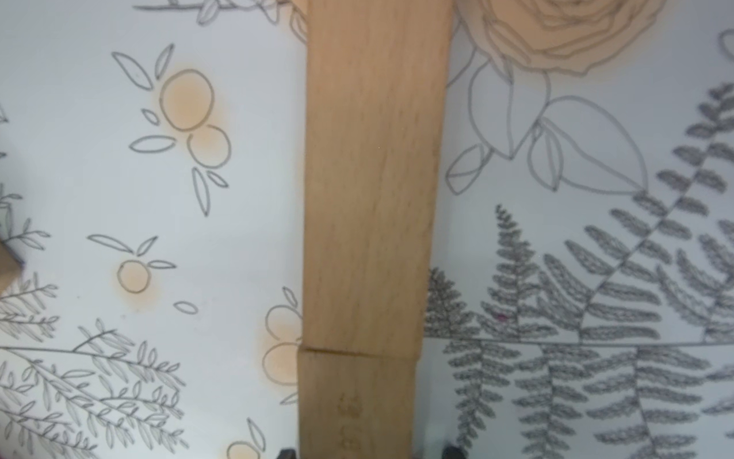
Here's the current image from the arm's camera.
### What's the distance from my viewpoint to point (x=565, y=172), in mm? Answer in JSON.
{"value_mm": 82}

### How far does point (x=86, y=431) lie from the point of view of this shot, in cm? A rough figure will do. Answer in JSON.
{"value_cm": 11}

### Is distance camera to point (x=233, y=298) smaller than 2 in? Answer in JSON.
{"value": false}

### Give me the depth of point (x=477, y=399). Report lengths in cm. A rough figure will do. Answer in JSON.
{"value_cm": 9}

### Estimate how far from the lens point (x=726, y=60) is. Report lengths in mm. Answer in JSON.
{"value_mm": 75}

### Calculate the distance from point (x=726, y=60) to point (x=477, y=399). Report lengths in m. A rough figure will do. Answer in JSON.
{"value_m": 0.08}

